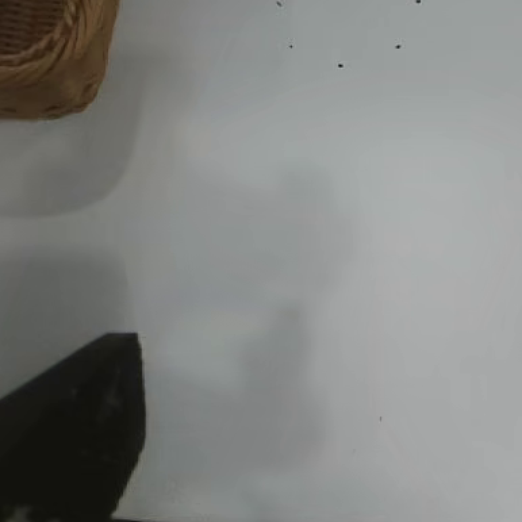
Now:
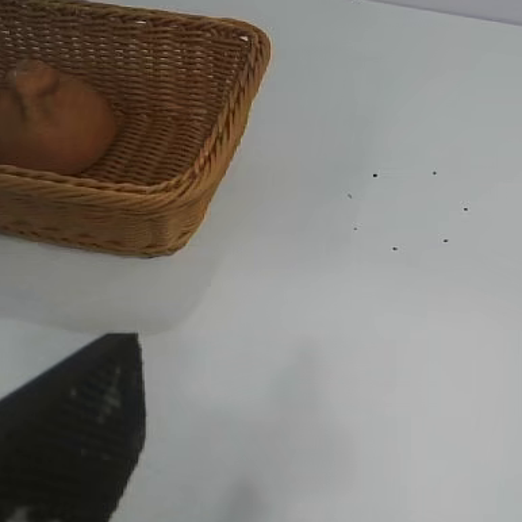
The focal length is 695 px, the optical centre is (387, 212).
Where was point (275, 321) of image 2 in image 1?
[215, 175]
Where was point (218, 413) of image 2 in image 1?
[171, 288]
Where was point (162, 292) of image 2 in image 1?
[82, 158]
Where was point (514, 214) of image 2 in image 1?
out of view
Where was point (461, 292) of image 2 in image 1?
[420, 110]
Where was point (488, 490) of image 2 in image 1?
[462, 328]
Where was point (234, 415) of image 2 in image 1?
[189, 288]
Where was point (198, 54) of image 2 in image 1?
out of view
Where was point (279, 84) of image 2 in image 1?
out of view
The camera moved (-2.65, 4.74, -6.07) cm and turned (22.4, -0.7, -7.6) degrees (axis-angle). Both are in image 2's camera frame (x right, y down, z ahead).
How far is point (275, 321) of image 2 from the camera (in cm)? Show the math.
In image 1: (215, 175)
Lens distortion: small
Without the rotation = (215, 175) rotated by (-22.4, 0.7, 7.6) degrees = (203, 431)
Parallax in y = 431 - 321 = 110 px
Pixels from centre = 431 - 212 = 219 px
Depth = (focal length * move down - pixels from centre * move ahead) / parallax = (695 * 4.74 - 219 * (-6.07)) / 110 = (3294.3 - (-1329.33)) / 110 = 4623.63 / 110 = 42.0 cm
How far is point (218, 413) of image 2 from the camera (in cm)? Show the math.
In image 1: (171, 288)
Lens distortion: small
Without the rotation = (171, 288) rotated by (-22.4, 0.7, 7.6) degrees = (126, 555)
Parallax in y = 555 - 413 = 142 px
Pixels from centre = 555 - 212 = 343 px
Depth = (focal length * move down - pixels from centre * move ahead) / parallax = (695 * 4.74 - 343 * (-6.07)) / 142 = (3294.3 - (-2082.01)) / 142 = 5376.31 / 142 = 37.9 cm
